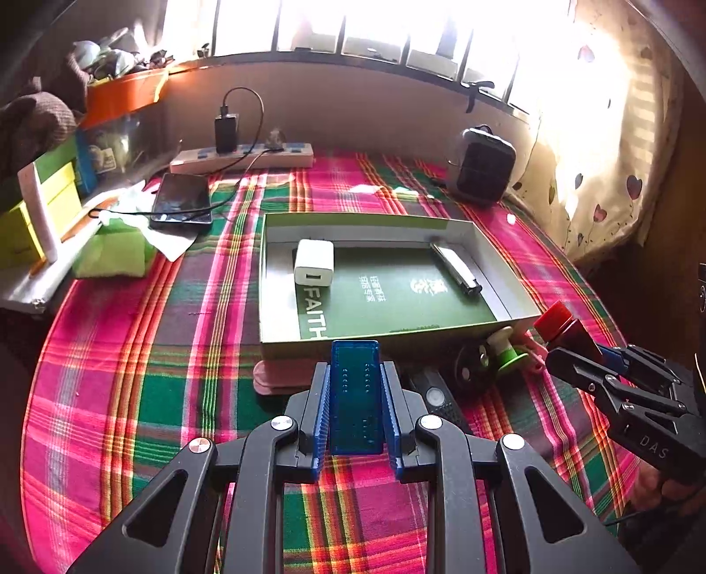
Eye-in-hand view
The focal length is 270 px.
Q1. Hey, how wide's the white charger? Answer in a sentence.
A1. A grasp on the white charger requires a jaw opening of about 1.3 inches.

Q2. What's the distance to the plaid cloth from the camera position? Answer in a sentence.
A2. Seen from the camera, the plaid cloth lies at a depth of 6.2 inches.

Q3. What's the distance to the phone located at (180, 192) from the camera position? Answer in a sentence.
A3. The phone located at (180, 192) has a depth from the camera of 11.1 inches.

